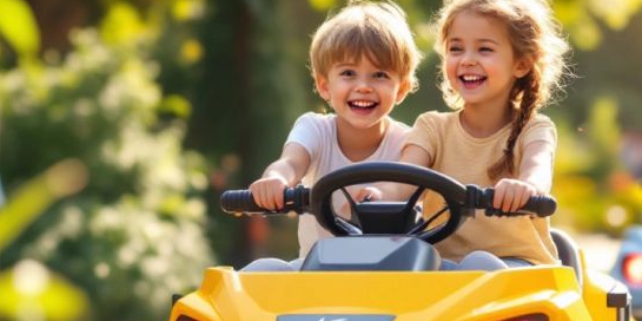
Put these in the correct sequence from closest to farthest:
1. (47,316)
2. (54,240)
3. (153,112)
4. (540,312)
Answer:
(47,316), (540,312), (54,240), (153,112)

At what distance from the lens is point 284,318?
9.13m

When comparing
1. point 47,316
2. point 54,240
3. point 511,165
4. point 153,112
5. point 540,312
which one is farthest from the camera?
point 153,112

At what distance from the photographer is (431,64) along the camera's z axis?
36374 millimetres

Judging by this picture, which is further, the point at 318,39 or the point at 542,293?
the point at 318,39

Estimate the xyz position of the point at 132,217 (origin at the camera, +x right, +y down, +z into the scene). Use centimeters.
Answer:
(-125, 38, 2605)

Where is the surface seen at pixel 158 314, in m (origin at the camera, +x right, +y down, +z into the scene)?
(-1.08, 1.02, 26.04)

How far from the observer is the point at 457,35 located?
34.9 ft

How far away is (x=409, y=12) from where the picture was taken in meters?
39.3

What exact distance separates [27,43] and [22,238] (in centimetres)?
2035

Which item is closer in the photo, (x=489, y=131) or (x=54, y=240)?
(x=489, y=131)

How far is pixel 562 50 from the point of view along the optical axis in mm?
10866

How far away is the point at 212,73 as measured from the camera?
3290cm

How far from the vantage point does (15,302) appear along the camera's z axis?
181 inches

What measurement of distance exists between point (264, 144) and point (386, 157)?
20552 mm

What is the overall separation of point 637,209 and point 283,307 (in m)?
49.8

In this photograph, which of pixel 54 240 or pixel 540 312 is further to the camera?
pixel 54 240

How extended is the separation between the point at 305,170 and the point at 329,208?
1.75m

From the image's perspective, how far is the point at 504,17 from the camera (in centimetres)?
1058

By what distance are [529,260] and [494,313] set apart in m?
1.33

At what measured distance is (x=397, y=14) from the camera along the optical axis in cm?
1173

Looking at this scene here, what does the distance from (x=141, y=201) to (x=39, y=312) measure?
73.6ft

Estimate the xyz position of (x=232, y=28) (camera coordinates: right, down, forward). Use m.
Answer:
(-0.74, -1.10, 32.95)
